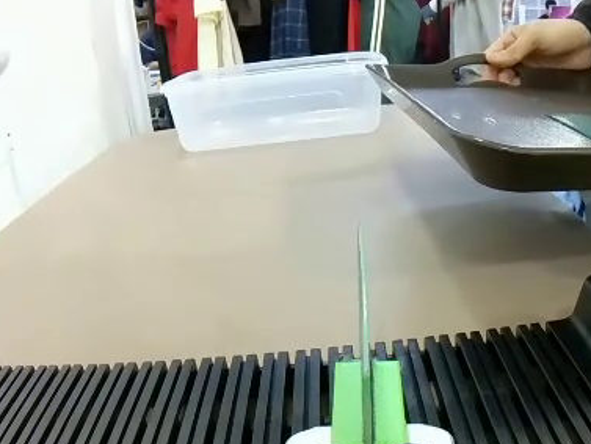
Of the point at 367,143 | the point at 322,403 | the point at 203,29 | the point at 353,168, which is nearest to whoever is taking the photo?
the point at 322,403

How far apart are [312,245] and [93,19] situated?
179.7 centimetres

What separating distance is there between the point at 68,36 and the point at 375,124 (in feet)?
4.897

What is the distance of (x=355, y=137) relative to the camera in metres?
0.774

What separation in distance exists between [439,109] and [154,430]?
0.385 metres

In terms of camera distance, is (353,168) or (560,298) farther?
(353,168)

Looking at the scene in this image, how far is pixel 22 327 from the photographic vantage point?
0.348m

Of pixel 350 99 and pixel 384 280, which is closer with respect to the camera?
pixel 384 280

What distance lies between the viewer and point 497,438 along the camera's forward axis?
193 millimetres

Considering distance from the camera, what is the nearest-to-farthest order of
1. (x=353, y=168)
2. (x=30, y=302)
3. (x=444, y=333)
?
(x=444, y=333) < (x=30, y=302) < (x=353, y=168)

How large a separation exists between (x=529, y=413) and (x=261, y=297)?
7.38 inches

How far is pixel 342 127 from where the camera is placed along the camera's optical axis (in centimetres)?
78.4

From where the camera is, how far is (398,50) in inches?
72.09

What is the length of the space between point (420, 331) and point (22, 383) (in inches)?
8.34

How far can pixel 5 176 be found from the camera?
0.916m

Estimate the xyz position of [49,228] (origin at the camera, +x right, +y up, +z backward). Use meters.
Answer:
(-0.260, -0.005, -0.558)

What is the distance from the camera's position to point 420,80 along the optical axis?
23.83 inches

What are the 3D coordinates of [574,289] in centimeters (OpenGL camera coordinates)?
(16.4, -4.0, -30.4)

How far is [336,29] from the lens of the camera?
73.20 inches

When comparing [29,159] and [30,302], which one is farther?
[29,159]

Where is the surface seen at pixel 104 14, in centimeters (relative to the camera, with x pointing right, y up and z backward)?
(-72.7, 76.7, -194.3)

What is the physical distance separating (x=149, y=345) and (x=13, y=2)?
1941 mm

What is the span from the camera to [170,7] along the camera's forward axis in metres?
2.044
